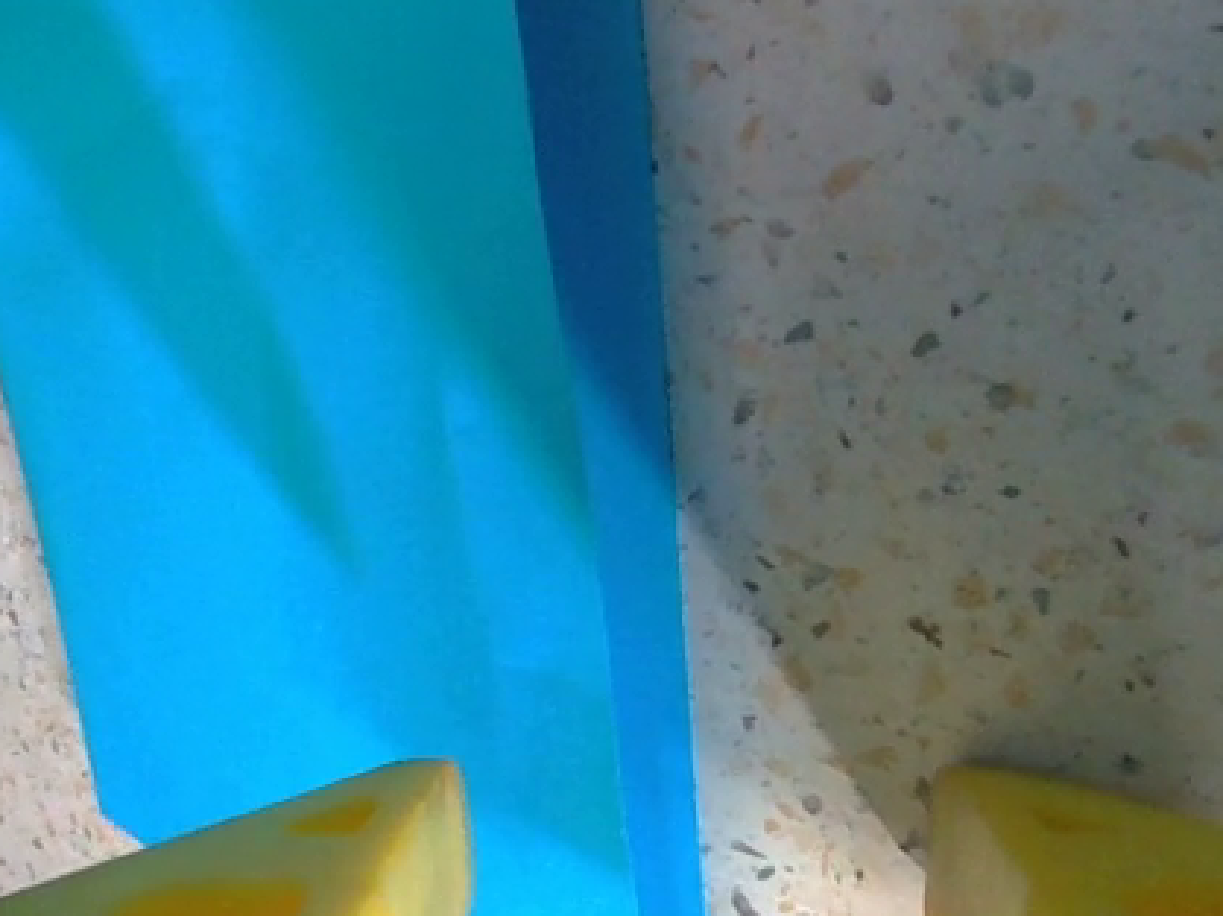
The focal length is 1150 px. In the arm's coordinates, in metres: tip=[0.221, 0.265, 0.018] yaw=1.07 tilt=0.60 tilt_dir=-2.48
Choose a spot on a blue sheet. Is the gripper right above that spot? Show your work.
Blue sheet: pixel (238, 95)
Spot straight below the gripper: (754, 763)
Error right in the image ≈ -0.054 m
Error up in the image ≈ 0.058 m
Image right, in the arm's axes = (cos(yaw), sin(yaw)) = (cos(1.07), sin(1.07)) = (0.480, 0.877)
Image up, in the arm's axes = (-sin(yaw), cos(yaw)) = (-0.877, 0.480)
Move = error right × image right + error up × image up = -0.054 × (0.480, 0.877) + 0.058 × (-0.877, 0.480) = (-0.077, -0.020) m
New position = tip + move = (0.221, 0.265) + (-0.077, -0.020) = (0.144, 0.245) m
Length of the move = √((-0.077)² + (-0.020)²) = 0.080 m
Lined up (within 0.02 m)? 0.080 ≥ 0.02, so no
